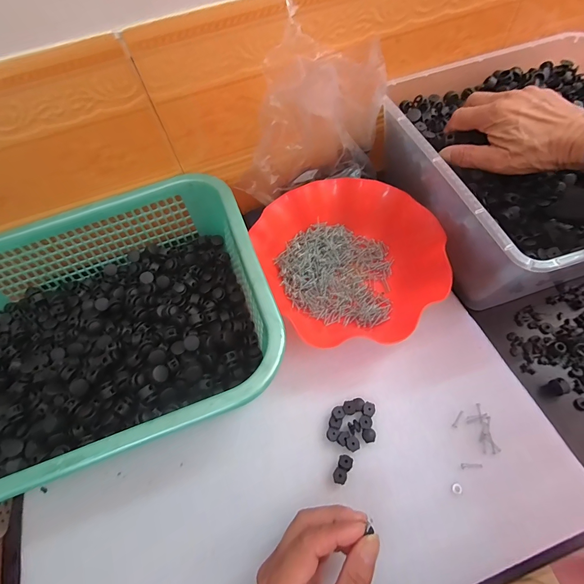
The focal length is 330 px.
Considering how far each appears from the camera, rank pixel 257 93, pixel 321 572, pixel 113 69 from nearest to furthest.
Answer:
1. pixel 321 572
2. pixel 113 69
3. pixel 257 93

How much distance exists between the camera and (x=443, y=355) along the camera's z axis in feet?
1.23

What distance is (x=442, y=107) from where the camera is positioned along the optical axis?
43.2 centimetres

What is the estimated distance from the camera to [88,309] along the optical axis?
41.5 cm

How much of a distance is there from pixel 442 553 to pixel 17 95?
1.844 ft

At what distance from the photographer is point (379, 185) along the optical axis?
419mm

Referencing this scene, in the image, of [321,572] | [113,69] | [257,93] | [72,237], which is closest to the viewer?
[321,572]

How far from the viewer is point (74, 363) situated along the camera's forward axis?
0.35m

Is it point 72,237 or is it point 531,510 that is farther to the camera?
point 72,237

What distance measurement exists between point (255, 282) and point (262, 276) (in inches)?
0.41

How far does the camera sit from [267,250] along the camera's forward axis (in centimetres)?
42.1

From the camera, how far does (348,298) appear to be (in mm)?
407

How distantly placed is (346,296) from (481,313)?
0.535 feet

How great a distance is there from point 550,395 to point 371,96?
0.39 m

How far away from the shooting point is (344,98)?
1.252 ft

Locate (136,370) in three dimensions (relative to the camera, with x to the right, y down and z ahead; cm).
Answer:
(-15.9, 8.0, 33.6)

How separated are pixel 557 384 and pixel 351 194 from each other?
312mm

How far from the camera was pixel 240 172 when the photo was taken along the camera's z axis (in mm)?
449

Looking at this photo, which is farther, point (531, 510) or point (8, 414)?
point (8, 414)

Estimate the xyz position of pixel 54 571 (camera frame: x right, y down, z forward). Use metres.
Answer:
(-0.220, 0.259, 0.305)

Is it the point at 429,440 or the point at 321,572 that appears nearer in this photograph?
the point at 321,572

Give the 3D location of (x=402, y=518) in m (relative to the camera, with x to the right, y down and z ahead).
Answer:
(0.102, 0.210, 0.304)

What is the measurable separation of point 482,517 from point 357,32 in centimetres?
49.8
